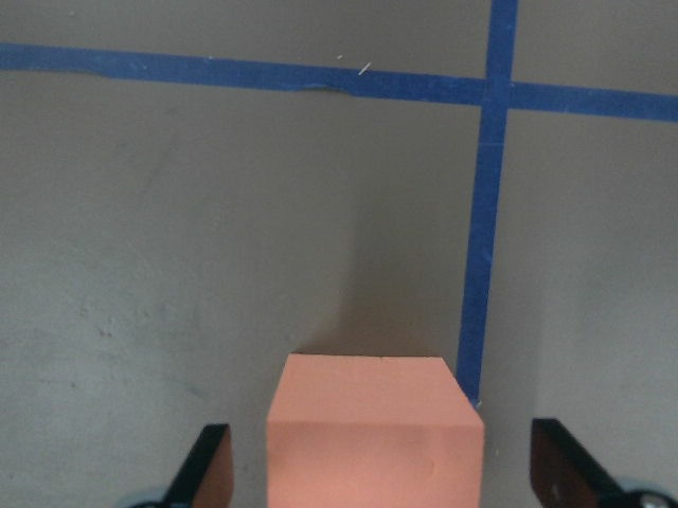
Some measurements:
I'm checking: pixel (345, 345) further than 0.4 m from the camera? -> No.
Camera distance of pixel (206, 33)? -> Approximately 18.0 cm.
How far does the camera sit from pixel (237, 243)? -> Approximately 18.9 cm.
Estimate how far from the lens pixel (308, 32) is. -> Approximately 18.0 cm.
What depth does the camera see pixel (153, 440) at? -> Approximately 19.9 cm.
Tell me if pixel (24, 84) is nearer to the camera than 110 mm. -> No.
